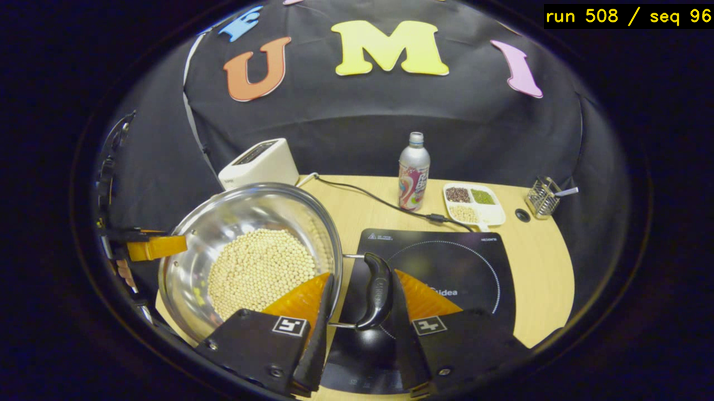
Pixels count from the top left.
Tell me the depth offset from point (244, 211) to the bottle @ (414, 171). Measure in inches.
4.1 in farther.
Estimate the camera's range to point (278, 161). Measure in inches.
Looks like 16.9 in.
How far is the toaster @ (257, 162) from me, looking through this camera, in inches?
Close to 14.1 in.
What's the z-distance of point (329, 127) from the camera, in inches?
I'd estimate 22.1 in.
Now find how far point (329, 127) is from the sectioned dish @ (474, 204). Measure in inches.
The distance is about 20.6 in.
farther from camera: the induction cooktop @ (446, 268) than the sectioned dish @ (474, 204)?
no
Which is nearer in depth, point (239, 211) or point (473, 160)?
Point (239, 211), by the look of it.
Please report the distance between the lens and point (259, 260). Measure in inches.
8.2 in.
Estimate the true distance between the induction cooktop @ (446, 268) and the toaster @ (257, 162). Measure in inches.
Roughly 17.4 in in a straight line.
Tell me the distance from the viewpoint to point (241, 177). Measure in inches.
Somewhere near 12.8 in.
